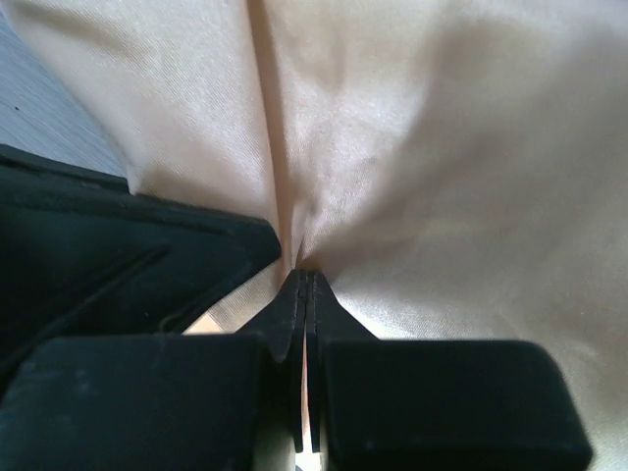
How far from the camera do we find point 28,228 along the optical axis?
81 mm

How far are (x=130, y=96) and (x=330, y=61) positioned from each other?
0.215ft

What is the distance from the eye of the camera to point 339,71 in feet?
0.378

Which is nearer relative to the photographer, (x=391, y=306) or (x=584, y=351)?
(x=584, y=351)

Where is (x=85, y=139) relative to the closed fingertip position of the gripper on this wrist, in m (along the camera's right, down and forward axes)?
(-0.131, -0.073, 0.072)

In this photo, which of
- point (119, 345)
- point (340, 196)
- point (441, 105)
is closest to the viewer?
point (119, 345)

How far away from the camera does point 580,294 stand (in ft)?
0.334

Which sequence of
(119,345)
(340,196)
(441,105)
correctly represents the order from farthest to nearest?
1. (340,196)
2. (441,105)
3. (119,345)

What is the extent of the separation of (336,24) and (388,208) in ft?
0.184

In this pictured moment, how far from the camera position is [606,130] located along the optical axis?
0.282 feet

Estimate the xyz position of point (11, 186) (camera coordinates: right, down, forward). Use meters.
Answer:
(-0.061, -0.010, 0.076)

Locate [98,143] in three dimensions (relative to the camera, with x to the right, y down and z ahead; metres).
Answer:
(-0.122, -0.051, 0.215)

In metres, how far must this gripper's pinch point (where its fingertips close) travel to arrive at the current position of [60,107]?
0.189

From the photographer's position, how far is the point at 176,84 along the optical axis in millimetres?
129

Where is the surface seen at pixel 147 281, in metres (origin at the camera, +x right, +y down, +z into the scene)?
(-0.044, 0.012, 0.100)

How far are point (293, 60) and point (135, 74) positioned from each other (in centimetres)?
5.1

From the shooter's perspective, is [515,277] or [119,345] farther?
[515,277]

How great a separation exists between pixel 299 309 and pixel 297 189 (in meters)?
0.051

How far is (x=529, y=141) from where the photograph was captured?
9.4 centimetres

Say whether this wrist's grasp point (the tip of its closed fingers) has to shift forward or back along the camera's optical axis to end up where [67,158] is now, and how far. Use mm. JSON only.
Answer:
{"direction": "forward", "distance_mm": 96}

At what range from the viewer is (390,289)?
133mm

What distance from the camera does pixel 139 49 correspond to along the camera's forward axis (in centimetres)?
12.1

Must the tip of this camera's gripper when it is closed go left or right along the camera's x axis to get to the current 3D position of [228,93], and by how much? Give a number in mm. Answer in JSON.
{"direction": "left", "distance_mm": 27}

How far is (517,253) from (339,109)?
68 millimetres

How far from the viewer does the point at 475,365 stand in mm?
34

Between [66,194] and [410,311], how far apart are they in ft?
0.347
